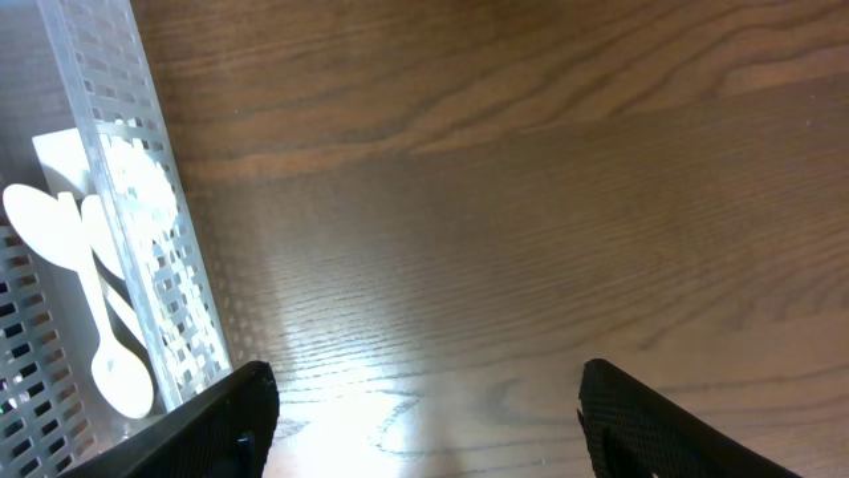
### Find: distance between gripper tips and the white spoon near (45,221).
Approx. 303 mm

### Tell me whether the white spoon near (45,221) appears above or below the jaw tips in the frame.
Above

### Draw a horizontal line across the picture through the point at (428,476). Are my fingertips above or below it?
Above

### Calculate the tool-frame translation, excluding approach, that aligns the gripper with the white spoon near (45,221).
242 mm left / 33 mm down

